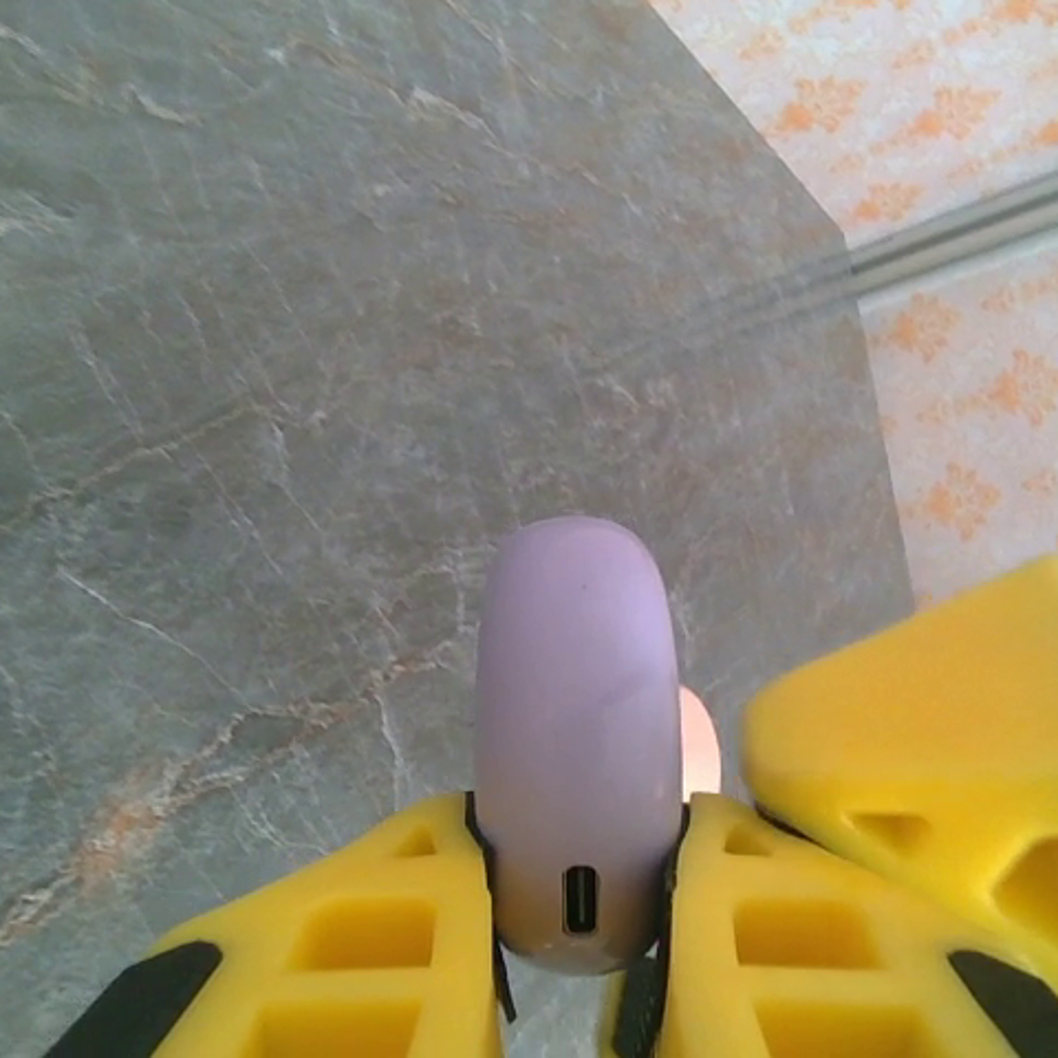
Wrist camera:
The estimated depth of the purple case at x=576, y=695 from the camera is 3.1 inches.
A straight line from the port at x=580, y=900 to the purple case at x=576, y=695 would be 0.8 inches long.
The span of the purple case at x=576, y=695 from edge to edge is 0.8 inches.
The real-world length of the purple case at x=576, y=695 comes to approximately 1.7 inches.
